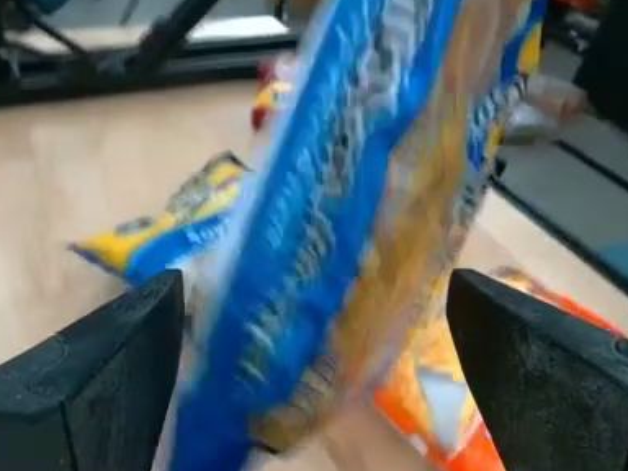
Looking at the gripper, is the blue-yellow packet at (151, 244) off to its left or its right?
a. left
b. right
a
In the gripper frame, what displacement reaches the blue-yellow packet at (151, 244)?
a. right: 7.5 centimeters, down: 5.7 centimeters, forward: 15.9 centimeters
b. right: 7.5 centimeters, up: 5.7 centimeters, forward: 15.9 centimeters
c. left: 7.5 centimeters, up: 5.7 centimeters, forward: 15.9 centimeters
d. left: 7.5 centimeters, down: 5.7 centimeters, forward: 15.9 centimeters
d
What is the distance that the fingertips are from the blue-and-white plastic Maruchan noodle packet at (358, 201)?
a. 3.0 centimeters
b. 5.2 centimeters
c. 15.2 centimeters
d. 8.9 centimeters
a
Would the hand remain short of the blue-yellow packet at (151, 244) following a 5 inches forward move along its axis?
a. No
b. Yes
b
